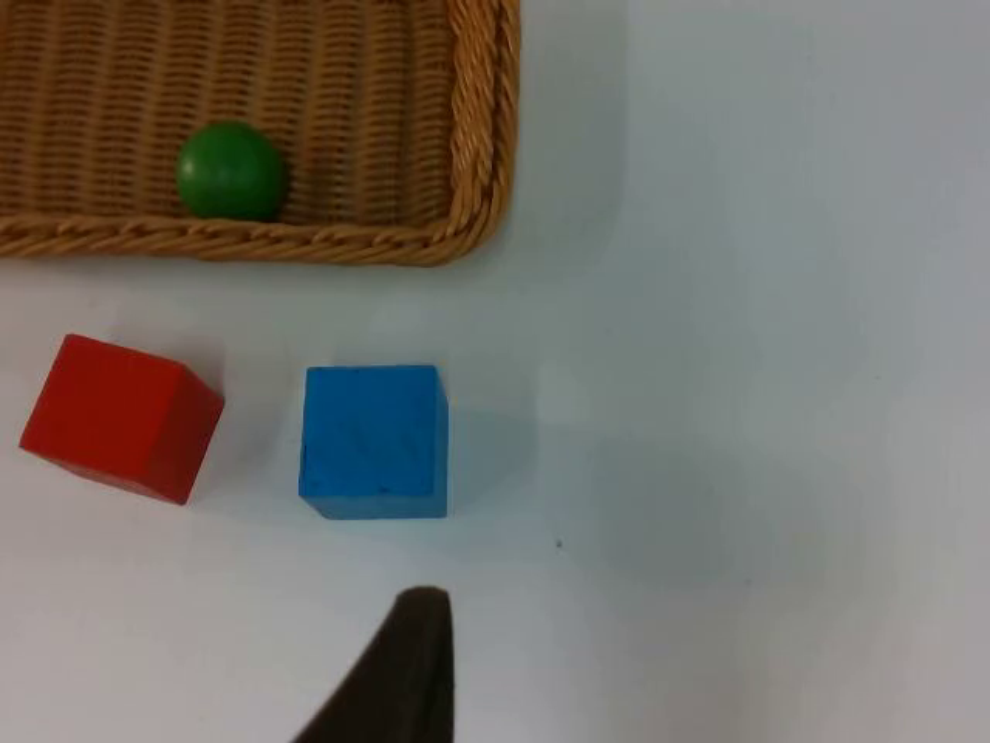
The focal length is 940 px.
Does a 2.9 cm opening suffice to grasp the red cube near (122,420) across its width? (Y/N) N
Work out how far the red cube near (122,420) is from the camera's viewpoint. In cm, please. It's roughly 35.2 cm from the lens.
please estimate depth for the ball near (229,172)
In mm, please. That's 381 mm.
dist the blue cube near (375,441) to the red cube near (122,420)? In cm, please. Somewhere around 9.5 cm.
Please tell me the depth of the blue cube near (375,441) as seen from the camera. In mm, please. That's 341 mm.
